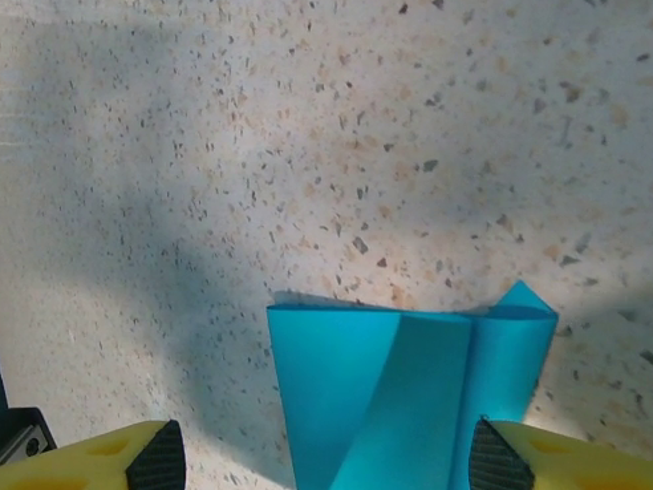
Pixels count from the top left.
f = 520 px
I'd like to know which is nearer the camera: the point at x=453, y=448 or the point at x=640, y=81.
The point at x=640, y=81
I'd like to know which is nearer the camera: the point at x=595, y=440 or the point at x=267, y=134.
The point at x=595, y=440
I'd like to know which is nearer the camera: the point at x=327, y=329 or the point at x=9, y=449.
The point at x=327, y=329
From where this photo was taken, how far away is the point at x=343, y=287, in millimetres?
Approx. 134 mm
